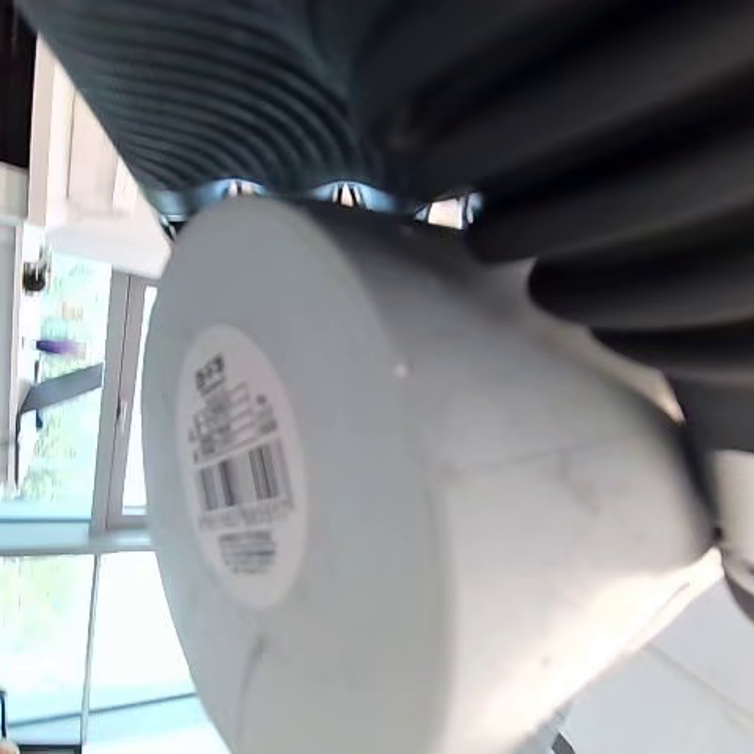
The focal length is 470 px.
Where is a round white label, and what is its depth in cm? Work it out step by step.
Location: (239, 440)
Endpoints: (218, 326), (267, 605)
Apparent size = sqrt((267 - 218)^2 + (605 - 326)^2) = 283 px
Physical size: about 4.3 cm
Depth = focal length * physical size / apparent size = 470 * 4.3 / 283 = 7.1 cm
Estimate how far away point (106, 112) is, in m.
0.075
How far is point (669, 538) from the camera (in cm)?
6.6
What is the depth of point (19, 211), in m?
1.113
